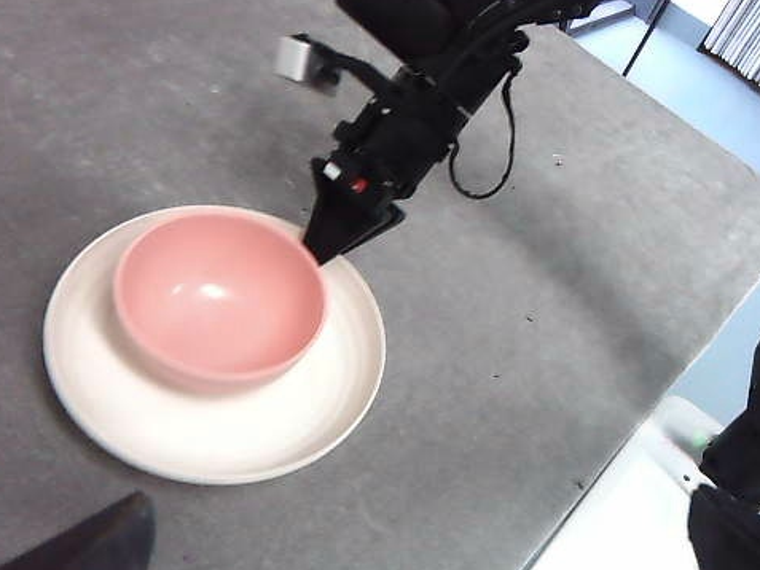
Could you tell me whether the bowl would fit into a gap 0.3 m wide? Return a boolean.
True

